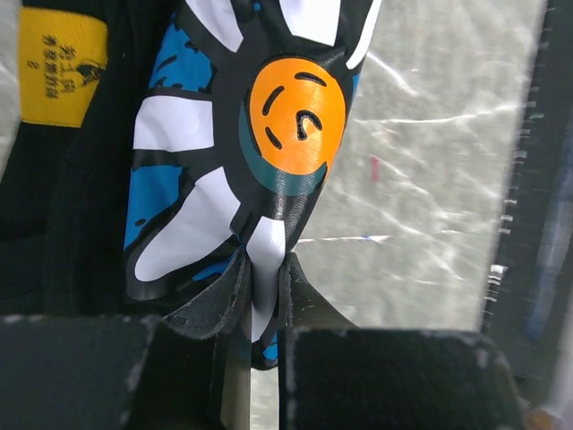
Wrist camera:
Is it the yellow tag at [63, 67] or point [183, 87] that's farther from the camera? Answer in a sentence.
Measured from the camera, the farther of the yellow tag at [63, 67] and point [183, 87] is the yellow tag at [63, 67].
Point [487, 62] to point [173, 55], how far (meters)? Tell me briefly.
Point [487, 62] and point [173, 55] sit about 0.222 m from each other.
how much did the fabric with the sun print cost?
can't tell from the photo
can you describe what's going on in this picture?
a dark gripper is pinching a piece of black fabric printed with an orange smiling sun face and white and blue rays. more black fabric with a yellow patch lies to the left. they're over a pale, shiny, wrinkled surface, with a dark strip along the right side.
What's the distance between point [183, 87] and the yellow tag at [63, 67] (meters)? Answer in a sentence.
The actual distance between point [183, 87] and the yellow tag at [63, 67] is close to 0.066 m.
